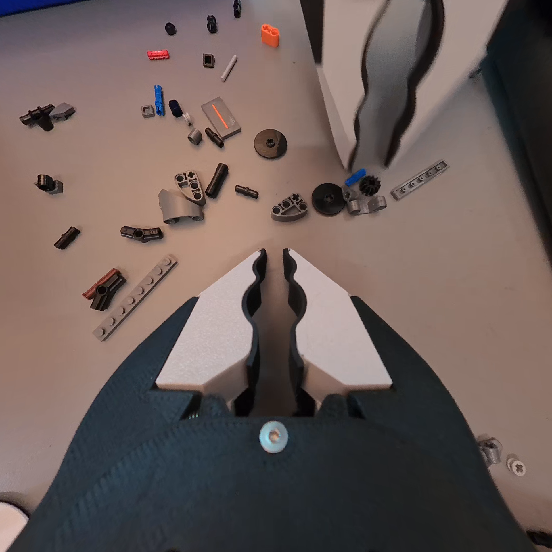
[request] Which one is farther, camera-wise: the spot at 156,416 or the spot at 377,212?
[reply] spot at 377,212
[request] Now find how far the spot at 231,261 is from the spot at 377,212. (in mm) Digits only.
[reply] 107
[request] What's the straight distance from the spot at 358,379 over to the spot at 350,13 (mm)? Digits only.
[reply] 141
[request] How far back from the lens is the spot at 231,261 (mm)? Digits only.
[reply] 154
[request] Next, the distance between the spot at 49,406 and the spot at 7,338. (in mm) Digits only.
[reply] 50
[request] Of the two, the spot at 358,379 and the spot at 49,406, which is closest to the camera?
[reply] spot at 358,379
[request] In this picture, how far from the camera is the spot at 350,13 (mm)? Digits only.
[reply] 96
[request] Let me know whether the spot at 7,338 is farther from the camera than 60 millimetres. (Y/N)
[reply] Y
